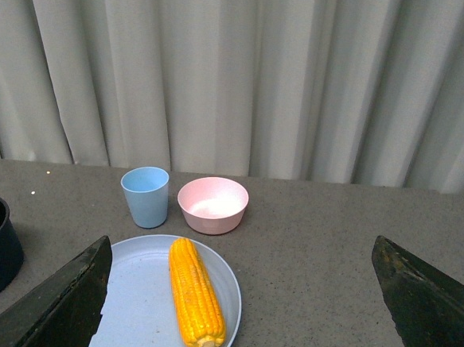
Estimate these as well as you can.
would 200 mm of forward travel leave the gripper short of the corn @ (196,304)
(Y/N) N
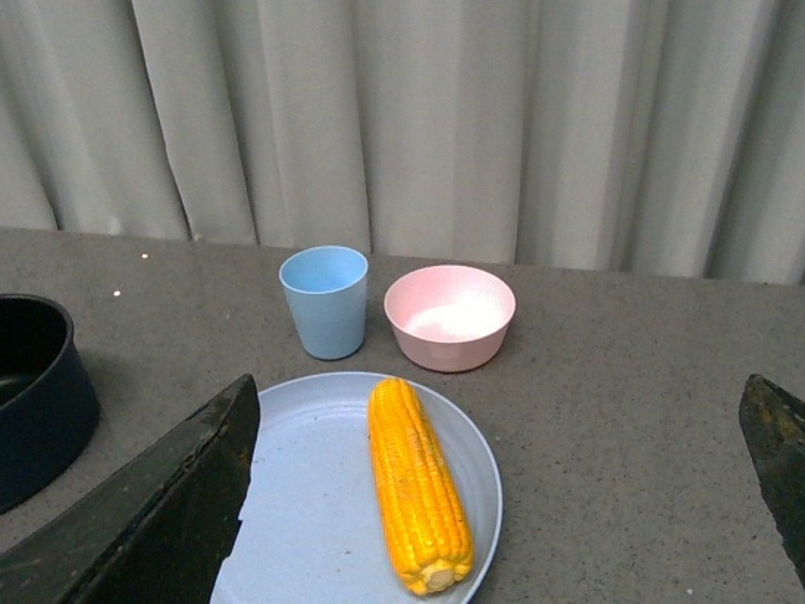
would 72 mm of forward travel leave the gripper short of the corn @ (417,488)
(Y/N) Y
